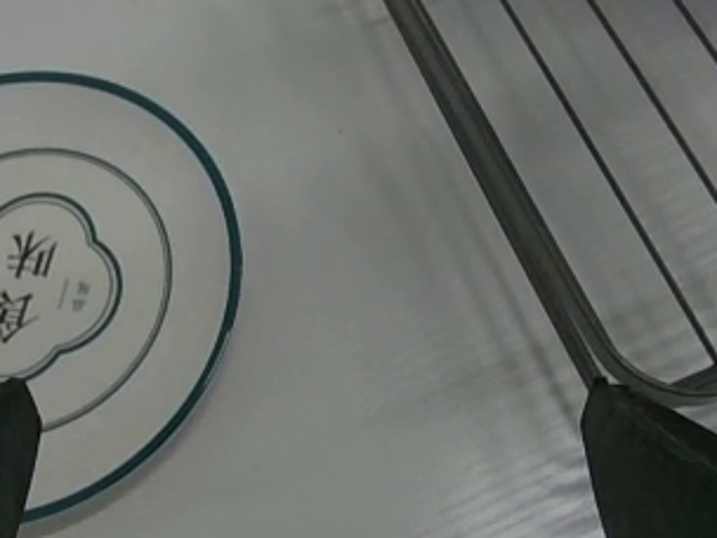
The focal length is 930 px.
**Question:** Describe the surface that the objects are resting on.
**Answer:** They are on a smooth, pale grey surface with a slight sheen.

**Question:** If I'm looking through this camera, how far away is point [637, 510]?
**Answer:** approximately 125mm

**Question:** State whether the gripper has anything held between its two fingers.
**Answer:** No, the gripper is open and isn't holding anything between its fingers.

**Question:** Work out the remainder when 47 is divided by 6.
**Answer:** The remainder is 5, because 6 times 7 is 42.

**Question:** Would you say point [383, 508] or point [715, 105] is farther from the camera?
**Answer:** point [715, 105]

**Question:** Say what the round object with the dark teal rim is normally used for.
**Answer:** Serving or holding food

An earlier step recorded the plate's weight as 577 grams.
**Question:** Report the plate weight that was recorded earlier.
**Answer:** The plate's recorded weight was 577 grams.

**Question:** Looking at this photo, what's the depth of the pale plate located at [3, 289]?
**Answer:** approximately 351mm

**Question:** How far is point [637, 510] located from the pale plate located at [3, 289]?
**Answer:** approximately 286mm

